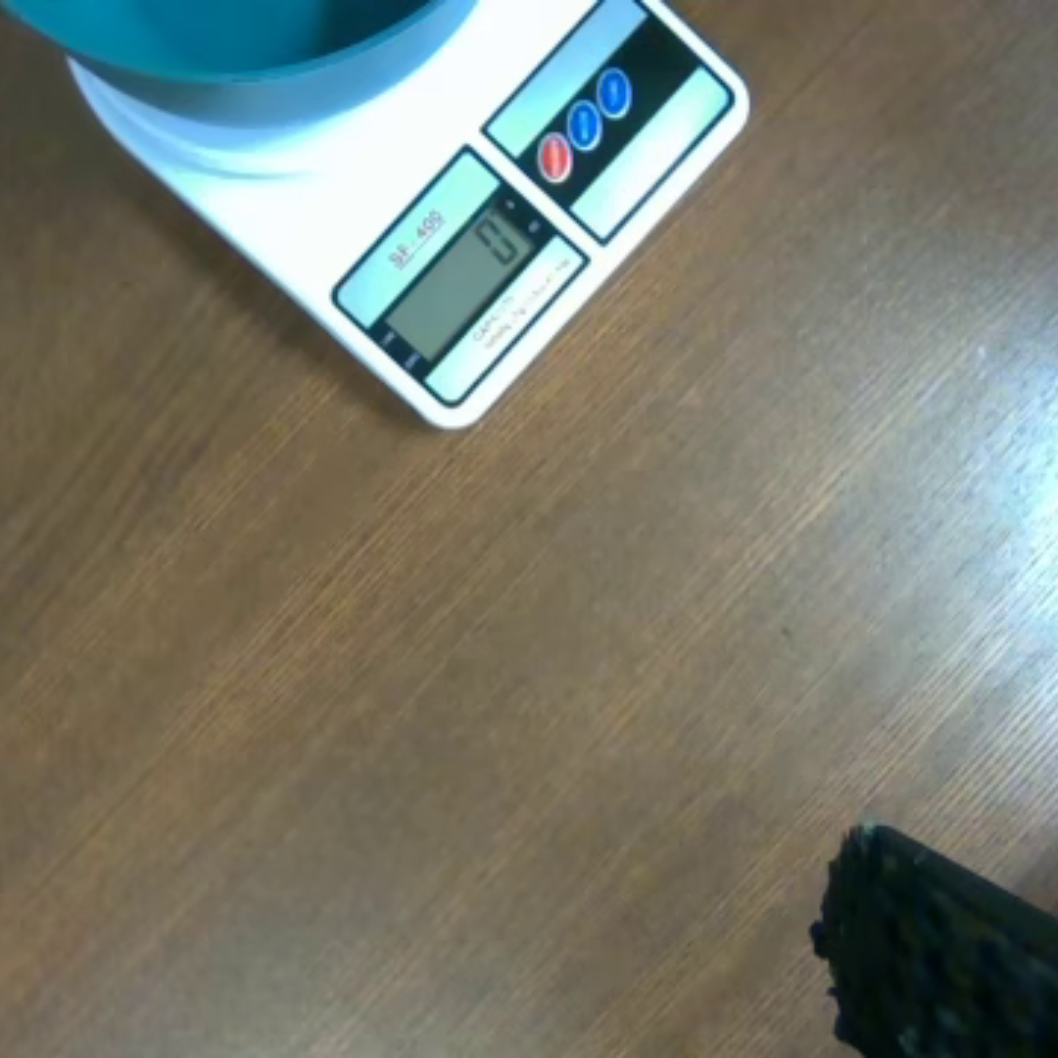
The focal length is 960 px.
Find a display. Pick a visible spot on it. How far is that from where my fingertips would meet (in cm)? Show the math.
Where the fingertips would meet: at (389, 868), depth ~ 9.5 cm
Display: at (492, 251), depth ~ 31.0 cm
Ahead = object depth - fingertip depth = 31.0 - 9.5 = 21.5 cm
Right of the fingertips ~ 3.1 cm
Down from the fingertips ~ -12.4 cm
Distance = sqrt(ahead**2 + right**2 + down**2) = sqrt(21.5**2 + 3.1**2 + (-12.4)**2) = 25.0 cm
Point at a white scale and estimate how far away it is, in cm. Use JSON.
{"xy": [445, 210], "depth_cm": 30.9}
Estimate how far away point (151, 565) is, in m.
0.327
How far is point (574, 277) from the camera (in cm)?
31.2
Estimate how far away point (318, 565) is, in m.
0.325
